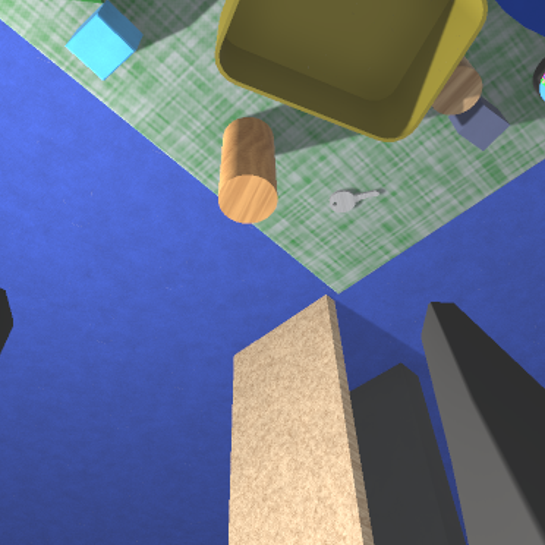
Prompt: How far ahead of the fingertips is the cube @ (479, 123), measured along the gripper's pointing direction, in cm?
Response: It's 31.7 cm.

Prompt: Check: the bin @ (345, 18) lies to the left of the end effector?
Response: No

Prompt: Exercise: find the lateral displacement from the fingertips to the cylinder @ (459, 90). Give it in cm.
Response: 15.5 cm right, more or less.

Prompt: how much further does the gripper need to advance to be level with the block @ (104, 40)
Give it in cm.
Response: 29.8 cm more.

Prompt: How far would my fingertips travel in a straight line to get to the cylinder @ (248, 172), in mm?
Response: It measures 275 mm.

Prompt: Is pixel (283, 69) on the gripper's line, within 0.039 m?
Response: No

